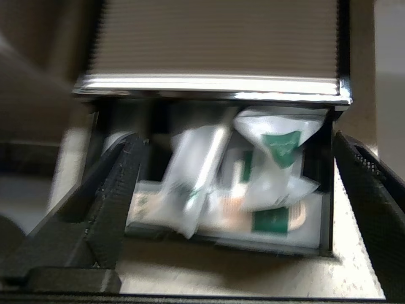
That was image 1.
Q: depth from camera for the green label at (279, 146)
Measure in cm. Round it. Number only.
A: 20
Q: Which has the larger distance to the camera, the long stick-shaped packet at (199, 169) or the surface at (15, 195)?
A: surface at (15, 195)
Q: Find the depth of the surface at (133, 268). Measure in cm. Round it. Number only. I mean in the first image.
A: 26
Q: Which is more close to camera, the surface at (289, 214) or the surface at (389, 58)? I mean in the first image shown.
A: surface at (289, 214)
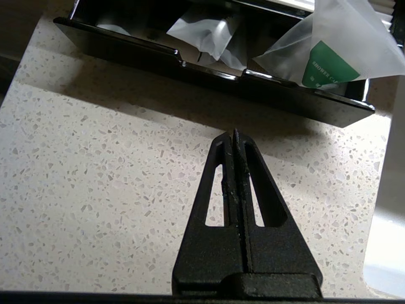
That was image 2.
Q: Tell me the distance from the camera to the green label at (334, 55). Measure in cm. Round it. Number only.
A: 15
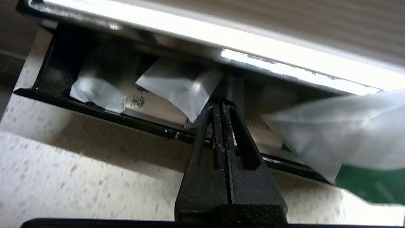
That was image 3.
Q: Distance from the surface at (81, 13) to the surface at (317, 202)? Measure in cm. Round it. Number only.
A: 19
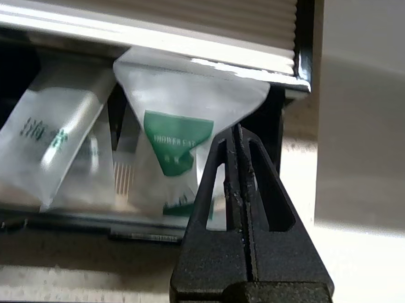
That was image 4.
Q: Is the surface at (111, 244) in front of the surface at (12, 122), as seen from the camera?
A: no
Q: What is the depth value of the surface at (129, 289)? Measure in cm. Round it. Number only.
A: 19
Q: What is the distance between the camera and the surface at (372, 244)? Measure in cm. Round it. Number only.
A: 35
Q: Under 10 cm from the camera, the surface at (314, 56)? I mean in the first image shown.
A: no
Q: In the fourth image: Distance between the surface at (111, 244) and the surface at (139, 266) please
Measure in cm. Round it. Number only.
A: 2
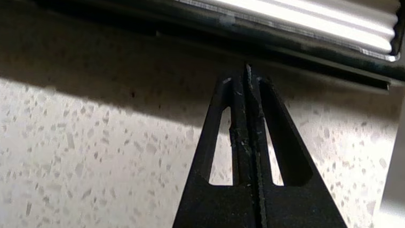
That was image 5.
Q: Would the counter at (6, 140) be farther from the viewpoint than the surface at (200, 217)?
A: yes
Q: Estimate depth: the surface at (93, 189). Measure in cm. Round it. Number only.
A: 18
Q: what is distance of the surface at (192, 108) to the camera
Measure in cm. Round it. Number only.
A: 18
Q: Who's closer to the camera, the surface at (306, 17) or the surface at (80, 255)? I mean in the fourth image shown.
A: surface at (306, 17)
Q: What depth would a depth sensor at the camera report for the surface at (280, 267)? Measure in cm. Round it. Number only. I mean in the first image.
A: 23
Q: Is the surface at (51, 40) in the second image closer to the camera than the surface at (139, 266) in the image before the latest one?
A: no
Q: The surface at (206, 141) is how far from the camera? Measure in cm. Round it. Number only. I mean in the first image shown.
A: 23
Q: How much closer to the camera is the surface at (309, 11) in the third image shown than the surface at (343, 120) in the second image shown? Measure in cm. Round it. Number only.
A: 10
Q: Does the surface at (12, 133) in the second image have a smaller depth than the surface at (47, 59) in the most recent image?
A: no
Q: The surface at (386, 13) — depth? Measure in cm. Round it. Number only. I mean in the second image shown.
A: 17
